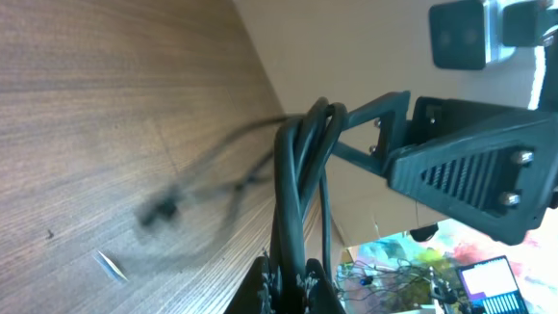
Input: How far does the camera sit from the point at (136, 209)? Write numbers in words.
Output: Thirty-eight centimetres.
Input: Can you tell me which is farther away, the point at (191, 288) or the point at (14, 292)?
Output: The point at (191, 288).
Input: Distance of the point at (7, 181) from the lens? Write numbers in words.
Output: Twenty-eight centimetres.
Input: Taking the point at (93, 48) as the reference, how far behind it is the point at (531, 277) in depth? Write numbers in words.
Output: One hundred fifty-eight centimetres.
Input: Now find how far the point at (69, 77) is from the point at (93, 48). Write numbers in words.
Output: Six centimetres.
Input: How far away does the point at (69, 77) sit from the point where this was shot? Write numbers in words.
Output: Thirty-seven centimetres.
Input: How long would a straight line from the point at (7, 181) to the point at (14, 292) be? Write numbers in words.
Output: Nine centimetres.
